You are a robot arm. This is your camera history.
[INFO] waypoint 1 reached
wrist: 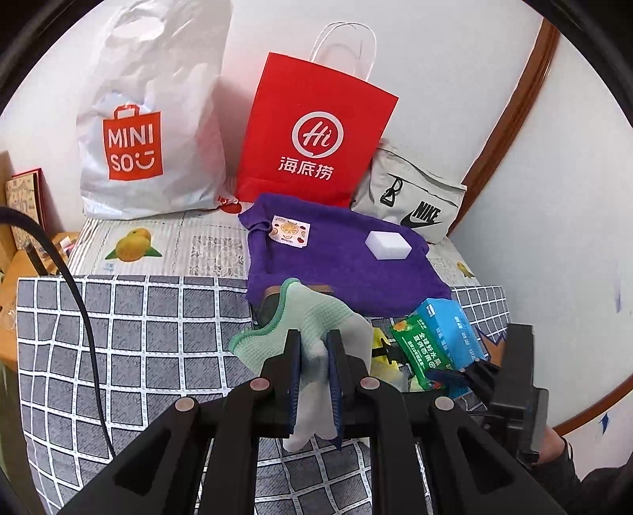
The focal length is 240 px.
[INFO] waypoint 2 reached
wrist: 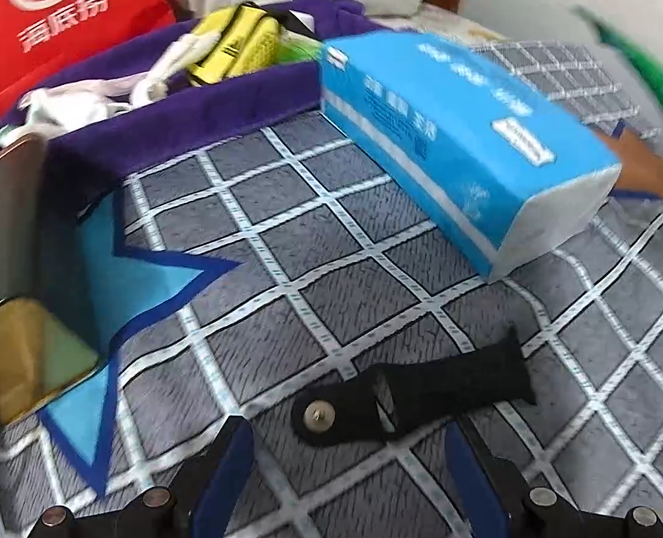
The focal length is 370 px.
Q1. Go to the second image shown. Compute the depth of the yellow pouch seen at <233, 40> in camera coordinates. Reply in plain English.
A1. That's 24 centimetres.

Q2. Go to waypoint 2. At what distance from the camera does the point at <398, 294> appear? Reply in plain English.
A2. Roughly 15 centimetres from the viewpoint.

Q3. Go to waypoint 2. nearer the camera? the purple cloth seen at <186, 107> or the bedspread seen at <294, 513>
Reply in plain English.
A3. The bedspread is closer to the camera.

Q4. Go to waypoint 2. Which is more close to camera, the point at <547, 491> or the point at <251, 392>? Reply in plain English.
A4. The point at <547, 491>, by the look of it.

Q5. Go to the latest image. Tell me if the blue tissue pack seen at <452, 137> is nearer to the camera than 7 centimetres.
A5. No

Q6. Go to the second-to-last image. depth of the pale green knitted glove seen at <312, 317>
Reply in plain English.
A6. Somewhere near 13 centimetres.

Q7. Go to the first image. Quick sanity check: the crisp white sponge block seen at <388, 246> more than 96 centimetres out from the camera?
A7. No

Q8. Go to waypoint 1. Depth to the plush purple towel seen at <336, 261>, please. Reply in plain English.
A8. The plush purple towel seen at <336, 261> sits about 40 centimetres away.

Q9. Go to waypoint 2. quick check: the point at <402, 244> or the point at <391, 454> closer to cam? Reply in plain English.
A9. Should be the point at <391, 454>.

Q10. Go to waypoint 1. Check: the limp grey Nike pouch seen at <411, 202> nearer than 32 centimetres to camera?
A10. No

